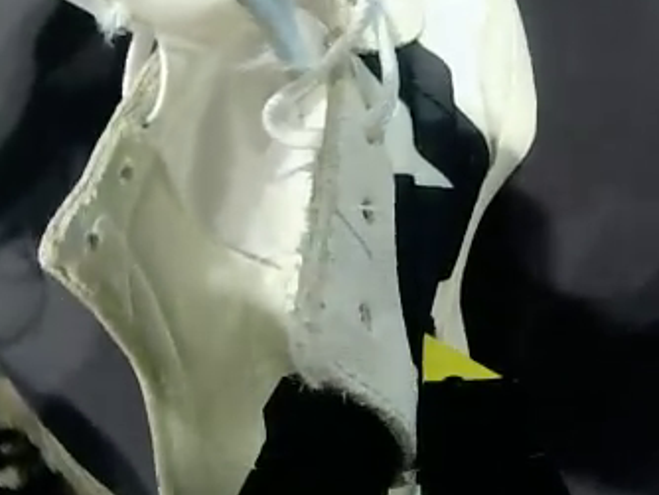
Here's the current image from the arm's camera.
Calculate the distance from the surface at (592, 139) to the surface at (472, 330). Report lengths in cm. 12.1
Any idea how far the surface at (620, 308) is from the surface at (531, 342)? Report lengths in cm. 5.3
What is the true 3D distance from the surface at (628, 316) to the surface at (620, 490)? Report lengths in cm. 12.6
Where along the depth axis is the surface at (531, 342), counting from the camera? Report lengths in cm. 19.8
